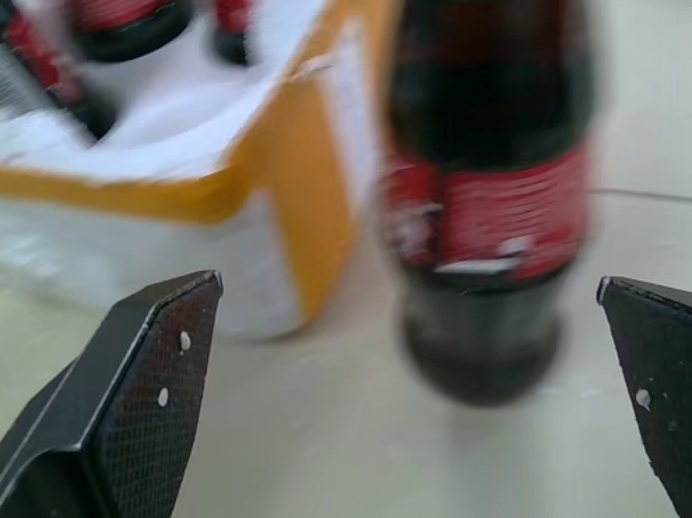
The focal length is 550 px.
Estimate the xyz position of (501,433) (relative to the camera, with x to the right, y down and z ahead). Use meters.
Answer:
(0.053, 0.060, 0.190)

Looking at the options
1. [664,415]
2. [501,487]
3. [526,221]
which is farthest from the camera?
[501,487]

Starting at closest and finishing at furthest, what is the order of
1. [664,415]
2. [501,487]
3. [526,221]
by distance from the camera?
1. [664,415]
2. [526,221]
3. [501,487]

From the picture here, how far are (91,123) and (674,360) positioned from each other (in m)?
0.213

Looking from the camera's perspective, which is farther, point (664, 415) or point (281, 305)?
point (281, 305)

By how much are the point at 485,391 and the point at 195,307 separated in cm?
13.9

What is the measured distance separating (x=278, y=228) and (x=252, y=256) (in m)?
0.012

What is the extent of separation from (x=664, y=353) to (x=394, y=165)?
0.227ft

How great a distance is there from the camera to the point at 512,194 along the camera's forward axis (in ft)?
0.398

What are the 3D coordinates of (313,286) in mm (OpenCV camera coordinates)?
(-13, 11, 216)

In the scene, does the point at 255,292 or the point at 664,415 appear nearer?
the point at 664,415

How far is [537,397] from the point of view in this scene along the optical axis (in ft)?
0.645

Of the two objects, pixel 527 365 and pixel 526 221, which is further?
pixel 527 365

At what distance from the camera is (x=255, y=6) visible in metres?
0.203

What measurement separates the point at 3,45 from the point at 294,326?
143 millimetres

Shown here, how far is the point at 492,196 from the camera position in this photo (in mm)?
122

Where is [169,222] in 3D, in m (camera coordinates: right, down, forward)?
(-0.050, -0.010, 0.154)

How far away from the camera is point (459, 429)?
194 millimetres

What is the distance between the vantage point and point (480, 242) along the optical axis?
130 millimetres

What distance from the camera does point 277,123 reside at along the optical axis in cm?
16.1

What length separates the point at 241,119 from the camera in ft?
0.502

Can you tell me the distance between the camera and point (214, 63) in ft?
0.764

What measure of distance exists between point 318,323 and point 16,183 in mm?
120
